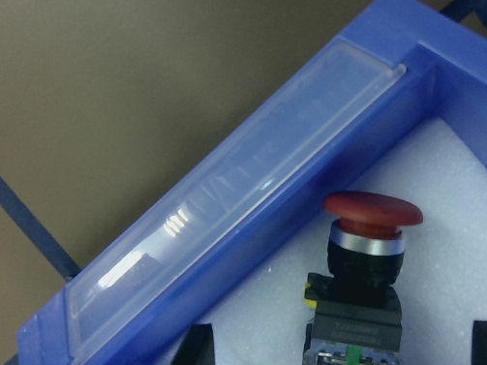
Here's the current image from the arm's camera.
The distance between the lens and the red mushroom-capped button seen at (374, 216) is 0.16 m.
